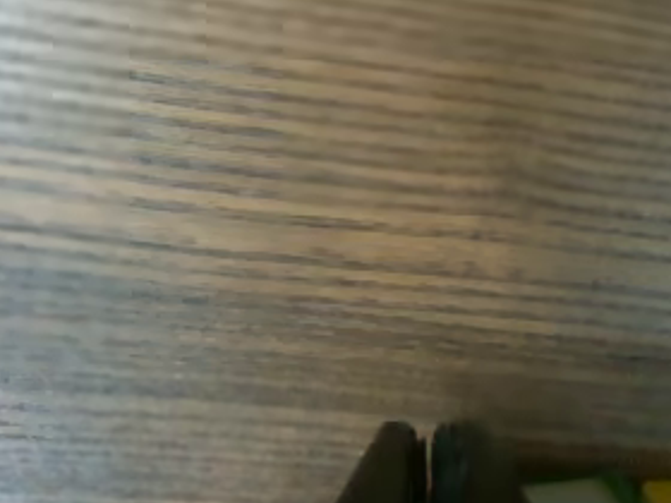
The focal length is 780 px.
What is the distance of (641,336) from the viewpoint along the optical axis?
0.401ft

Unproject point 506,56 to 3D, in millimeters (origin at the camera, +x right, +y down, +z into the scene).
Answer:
(26, -29, 112)

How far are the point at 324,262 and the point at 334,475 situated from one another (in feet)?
0.11

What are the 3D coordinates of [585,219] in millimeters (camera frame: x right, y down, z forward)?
(39, -5, 118)

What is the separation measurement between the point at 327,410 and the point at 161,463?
0.085 ft

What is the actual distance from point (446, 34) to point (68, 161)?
57 mm

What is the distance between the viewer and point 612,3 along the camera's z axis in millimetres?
111

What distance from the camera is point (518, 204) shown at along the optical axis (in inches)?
4.61

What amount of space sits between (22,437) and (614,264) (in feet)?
0.31

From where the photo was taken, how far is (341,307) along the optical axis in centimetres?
12.0

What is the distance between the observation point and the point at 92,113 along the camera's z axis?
11.4cm

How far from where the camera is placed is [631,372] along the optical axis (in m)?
0.12

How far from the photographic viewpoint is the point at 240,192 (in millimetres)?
117

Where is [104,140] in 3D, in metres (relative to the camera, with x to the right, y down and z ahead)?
(-0.032, -0.016, 0.115)

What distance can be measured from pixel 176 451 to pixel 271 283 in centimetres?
3.0

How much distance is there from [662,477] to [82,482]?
0.303ft

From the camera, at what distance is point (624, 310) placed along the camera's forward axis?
121 mm

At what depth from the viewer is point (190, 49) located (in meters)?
0.11
